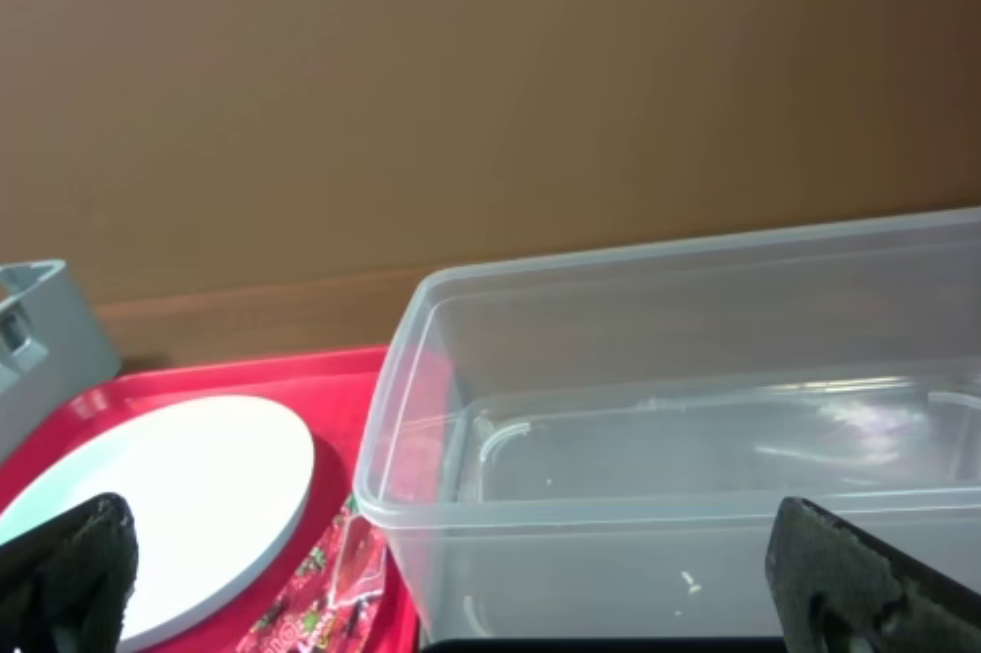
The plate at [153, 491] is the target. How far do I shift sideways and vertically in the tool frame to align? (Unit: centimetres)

left 18.0 centimetres, down 20.4 centimetres

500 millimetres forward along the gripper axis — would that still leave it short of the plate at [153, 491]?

no

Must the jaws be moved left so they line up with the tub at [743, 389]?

no

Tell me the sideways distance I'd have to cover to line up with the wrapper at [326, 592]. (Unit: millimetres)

left 57 millimetres

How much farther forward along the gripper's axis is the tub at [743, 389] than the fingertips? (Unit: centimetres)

24.5 centimetres

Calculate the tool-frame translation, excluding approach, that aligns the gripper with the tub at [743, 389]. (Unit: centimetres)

right 16.4 centimetres, down 13.8 centimetres

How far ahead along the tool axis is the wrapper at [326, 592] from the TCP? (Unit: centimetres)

13.9 centimetres

